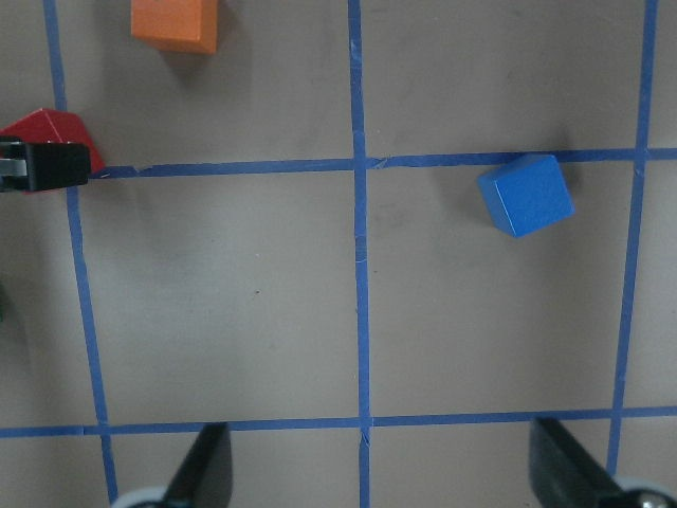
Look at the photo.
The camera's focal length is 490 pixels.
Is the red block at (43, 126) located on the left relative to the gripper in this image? yes
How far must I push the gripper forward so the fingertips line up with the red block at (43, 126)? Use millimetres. 216 mm
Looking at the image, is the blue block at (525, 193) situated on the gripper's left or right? right
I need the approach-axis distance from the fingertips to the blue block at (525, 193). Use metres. 0.219 m
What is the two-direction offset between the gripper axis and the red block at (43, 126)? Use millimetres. 231 mm left, then 129 mm up
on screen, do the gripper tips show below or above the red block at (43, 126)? below
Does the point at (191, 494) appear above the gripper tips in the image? no
